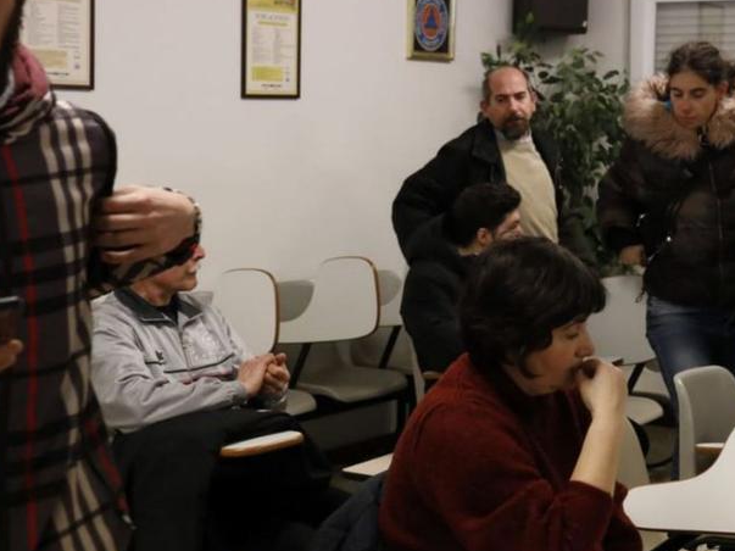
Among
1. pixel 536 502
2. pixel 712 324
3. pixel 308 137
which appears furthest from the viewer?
pixel 308 137

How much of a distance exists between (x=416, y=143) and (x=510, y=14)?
3.00 ft

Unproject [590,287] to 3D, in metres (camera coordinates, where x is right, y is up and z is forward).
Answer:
(0.37, -0.02, 2.23)

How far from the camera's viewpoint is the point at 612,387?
220 cm

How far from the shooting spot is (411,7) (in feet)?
18.4

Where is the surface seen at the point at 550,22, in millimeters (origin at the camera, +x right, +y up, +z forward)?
(838, 1160, 6134)

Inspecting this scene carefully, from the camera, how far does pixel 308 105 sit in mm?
5251

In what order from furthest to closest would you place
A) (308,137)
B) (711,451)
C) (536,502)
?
(308,137), (711,451), (536,502)

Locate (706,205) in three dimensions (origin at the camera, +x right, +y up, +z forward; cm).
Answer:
(104, 21, 407)

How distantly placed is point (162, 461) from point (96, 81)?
6.23 ft

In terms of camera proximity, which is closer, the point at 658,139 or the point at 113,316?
the point at 113,316

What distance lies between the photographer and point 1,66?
1.16m

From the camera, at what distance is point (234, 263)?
16.3 feet

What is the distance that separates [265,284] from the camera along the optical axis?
466 centimetres

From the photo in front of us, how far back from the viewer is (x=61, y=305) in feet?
4.08

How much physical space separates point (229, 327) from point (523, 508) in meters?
1.71

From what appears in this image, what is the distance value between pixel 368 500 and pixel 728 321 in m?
2.11

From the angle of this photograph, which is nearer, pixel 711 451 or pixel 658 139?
pixel 711 451

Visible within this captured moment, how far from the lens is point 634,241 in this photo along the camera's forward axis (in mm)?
4276

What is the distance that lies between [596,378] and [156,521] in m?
1.09

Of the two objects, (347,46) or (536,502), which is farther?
(347,46)

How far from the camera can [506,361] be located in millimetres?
2196

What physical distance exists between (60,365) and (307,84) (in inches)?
161
